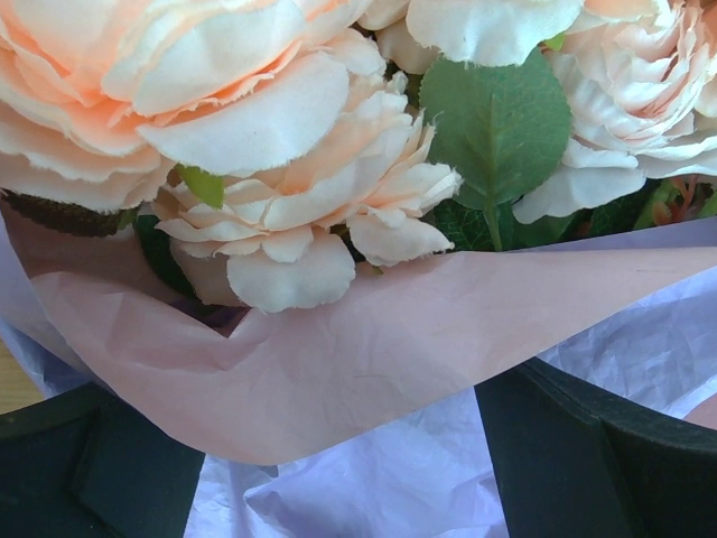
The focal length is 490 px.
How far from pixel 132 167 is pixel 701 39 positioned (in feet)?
0.384

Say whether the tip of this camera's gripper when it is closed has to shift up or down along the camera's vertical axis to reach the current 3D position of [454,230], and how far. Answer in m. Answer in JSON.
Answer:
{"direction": "up", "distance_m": 0.029}

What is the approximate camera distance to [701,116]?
11.5 centimetres

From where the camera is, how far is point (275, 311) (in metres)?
0.096

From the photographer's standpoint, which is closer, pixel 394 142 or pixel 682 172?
pixel 394 142

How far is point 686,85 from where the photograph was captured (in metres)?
0.105

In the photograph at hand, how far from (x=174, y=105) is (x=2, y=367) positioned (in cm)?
8.9

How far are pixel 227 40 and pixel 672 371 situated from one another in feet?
0.524

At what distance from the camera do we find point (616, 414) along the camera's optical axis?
8.0 centimetres

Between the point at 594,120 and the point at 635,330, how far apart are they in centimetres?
7.6

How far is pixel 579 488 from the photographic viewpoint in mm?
79

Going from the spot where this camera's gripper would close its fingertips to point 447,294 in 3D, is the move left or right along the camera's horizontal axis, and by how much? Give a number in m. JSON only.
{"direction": "right", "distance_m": 0.025}

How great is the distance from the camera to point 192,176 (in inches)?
3.33

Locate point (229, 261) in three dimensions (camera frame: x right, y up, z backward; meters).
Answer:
(-0.026, 0.001, -0.095)

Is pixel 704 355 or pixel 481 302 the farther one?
pixel 704 355

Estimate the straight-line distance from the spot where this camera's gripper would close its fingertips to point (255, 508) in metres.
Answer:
0.064

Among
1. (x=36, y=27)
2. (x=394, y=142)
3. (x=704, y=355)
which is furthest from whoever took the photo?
(x=704, y=355)

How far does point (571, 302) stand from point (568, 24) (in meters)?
0.056

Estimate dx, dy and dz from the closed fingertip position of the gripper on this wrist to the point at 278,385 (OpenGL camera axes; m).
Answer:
(-0.011, -0.005, 0.046)

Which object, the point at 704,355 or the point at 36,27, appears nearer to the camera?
the point at 36,27

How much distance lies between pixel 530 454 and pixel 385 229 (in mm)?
55

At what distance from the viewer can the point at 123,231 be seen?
0.104m

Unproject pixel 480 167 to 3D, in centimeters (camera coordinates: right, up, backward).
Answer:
(2.6, 2.1, -10.3)

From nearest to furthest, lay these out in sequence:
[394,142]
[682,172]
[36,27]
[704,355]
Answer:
[36,27], [394,142], [682,172], [704,355]

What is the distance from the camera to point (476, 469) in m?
0.162

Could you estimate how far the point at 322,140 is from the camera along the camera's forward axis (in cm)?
8.8

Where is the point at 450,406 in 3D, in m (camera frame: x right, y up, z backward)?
(0.029, -0.044, -0.154)
